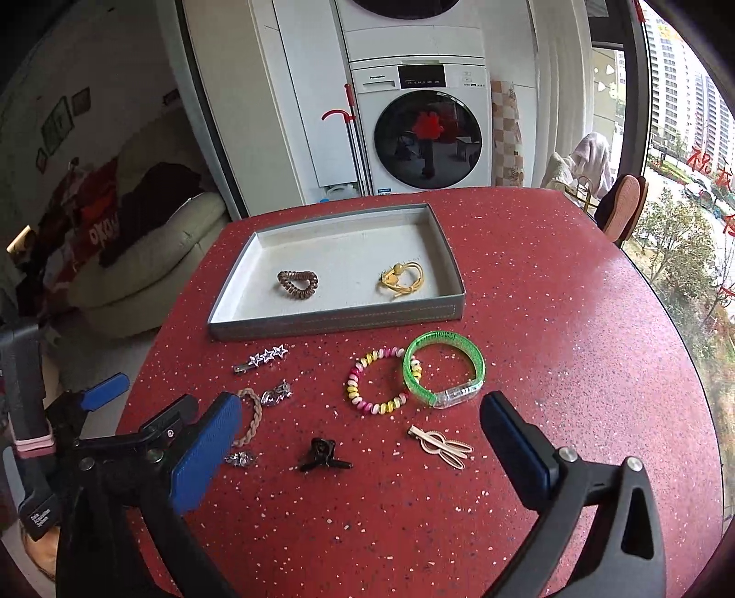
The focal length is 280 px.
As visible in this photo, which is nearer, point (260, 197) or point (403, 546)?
point (403, 546)

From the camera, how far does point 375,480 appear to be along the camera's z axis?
0.635 ft

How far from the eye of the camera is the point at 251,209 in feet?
3.588

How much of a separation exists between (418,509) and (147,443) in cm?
19.0

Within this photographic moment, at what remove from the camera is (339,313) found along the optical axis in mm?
282

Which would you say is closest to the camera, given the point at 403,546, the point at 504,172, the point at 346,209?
the point at 403,546

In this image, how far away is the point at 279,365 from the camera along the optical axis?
0.288 metres

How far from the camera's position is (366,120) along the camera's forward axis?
3.362 feet

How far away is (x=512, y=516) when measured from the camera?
14.9cm

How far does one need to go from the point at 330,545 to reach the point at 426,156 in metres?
1.368

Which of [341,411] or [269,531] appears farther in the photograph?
[341,411]

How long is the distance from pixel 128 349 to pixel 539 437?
175.4 centimetres

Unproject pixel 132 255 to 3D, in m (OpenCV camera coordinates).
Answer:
(-0.921, -0.235, 0.855)

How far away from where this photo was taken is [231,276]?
36.5 cm

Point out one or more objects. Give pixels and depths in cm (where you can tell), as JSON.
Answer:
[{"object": "gold clip", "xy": [441, 444], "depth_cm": 20.2}, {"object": "yellow tie", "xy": [402, 280]}, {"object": "brown coil tie", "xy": [297, 284]}, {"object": "tray", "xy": [221, 317], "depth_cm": 32.5}, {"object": "black clip", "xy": [322, 456], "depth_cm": 19.9}, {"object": "green bangle", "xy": [443, 368]}]

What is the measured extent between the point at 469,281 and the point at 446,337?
0.339 feet

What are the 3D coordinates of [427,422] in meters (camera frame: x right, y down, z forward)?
(0.057, 0.091, 0.221)

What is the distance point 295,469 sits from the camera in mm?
209
